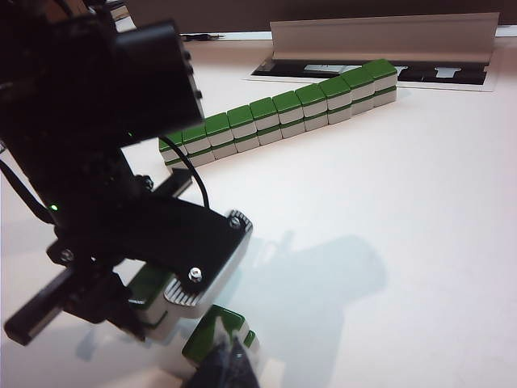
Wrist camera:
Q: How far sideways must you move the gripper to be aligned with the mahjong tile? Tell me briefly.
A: From here, 0.076 m left.
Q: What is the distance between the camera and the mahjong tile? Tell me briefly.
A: Maybe 0.265 m.
